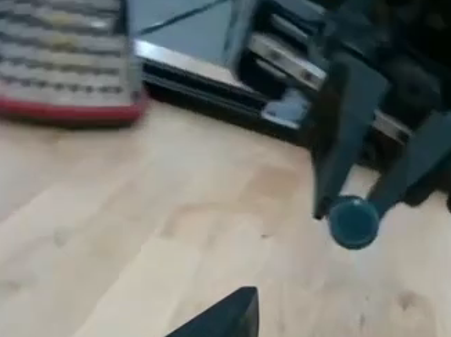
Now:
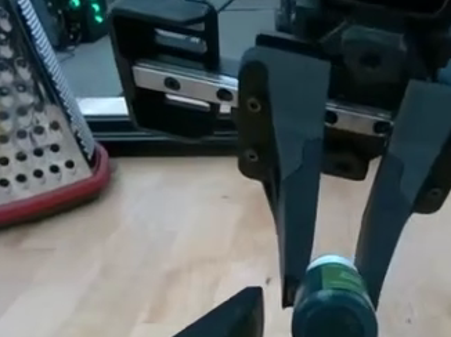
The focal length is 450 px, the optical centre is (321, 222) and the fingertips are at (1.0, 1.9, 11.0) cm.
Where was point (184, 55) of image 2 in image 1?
[289, 40]
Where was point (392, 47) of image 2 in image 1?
[429, 86]
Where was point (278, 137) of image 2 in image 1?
[343, 117]
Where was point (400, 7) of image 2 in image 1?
[439, 61]
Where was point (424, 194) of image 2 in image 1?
[412, 190]
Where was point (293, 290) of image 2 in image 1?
[328, 205]
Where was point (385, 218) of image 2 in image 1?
[384, 195]
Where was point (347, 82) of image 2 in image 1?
[393, 98]
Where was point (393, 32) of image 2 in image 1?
[433, 77]
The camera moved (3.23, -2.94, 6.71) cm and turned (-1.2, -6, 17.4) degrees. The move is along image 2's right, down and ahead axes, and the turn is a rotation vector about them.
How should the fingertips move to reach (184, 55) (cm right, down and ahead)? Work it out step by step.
In image 1: (289, 40)
Lens distortion: small
With the camera's turn undone = (289, 40) rotated by (1.2, 6, -17.4) degrees = (281, 42)
Parallax in x = 281 - 184 = 97 px
Pixels from centre = 281 - 321 = -40 px
Depth = (focal length × move right - pixels from centre × move ahead) / parallax = (450 × 3.23 - (-40) × 6.71) / 97 = (1453.5 - (-268.4)) / 97 = 1721.9 / 97 = 17.8 cm
Right of the camera = (x - centre x) × depth / focal length = (184 - 321) × 17.8 / 450 = -5.4 cm
Down from the camera = (y - centre y) × depth / focal length = (55 - 222) × 17.8 / 450 = -6.6 cm
Offset = (right, down, depth) - fingertips = (-5.4, -6.6, 17.8) - (1.0, 1.9, 11.0) = (-6.4, -8.5, 6.8) cm
Between the fingers? no
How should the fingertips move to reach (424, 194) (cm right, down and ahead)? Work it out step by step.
In image 1: (412, 190)
Lens distortion: small
With the camera's turn undone = (412, 190) rotated by (1.2, 6, -17.4) degrees = (446, 146)
Parallax in y = 146 - 194 = -48 px
Pixels from centre = 146 - 222 = -76 px
Depth = (focal length × move down - pixels from centre × move ahead) / parallax = (450 × (-2.94) - (-76) × 6.71) / (-48) = (-1323 - (-509.96)) / (-48) = -813.04 / (-48) = 16.9 cm
Right of the camera = (x - centre x) × depth / focal length = (424 - 321) × 16.9 / 450 = 3.9 cm
Down from the camera = (y - centre y) × depth / focal length = (194 - 222) × 16.9 / 450 = -1.1 cm
Offset = (right, down, depth) - fingertips = (3.9, -1.1, 16.9) - (1.0, 1.9, 11.0) = (2.9, -3.0, 5.9) cm
Between the fingers? no
